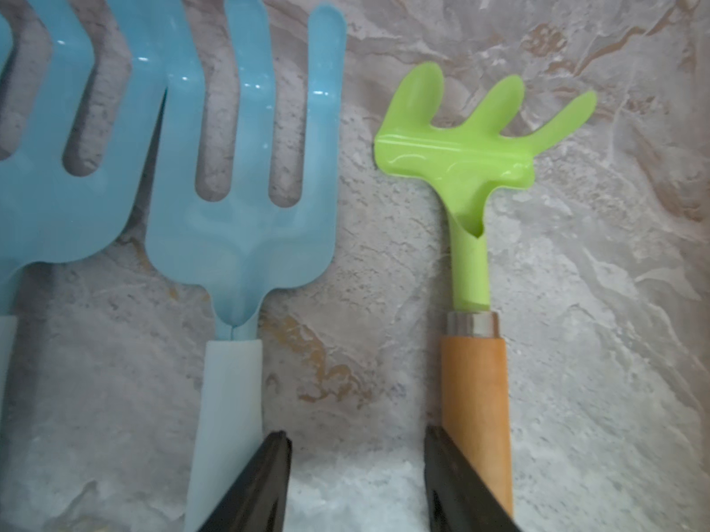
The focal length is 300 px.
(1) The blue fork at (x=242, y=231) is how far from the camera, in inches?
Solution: Approx. 4.2 inches.
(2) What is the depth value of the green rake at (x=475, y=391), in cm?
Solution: Approx. 10.0 centimeters.
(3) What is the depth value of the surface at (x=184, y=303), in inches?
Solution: Approx. 4.3 inches.
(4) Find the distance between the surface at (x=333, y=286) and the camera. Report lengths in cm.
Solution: Approx. 11.7 centimeters.
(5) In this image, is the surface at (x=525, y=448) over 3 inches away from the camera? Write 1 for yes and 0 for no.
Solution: 1
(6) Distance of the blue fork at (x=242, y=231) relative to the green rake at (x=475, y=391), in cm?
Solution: Approx. 9.6 centimeters.
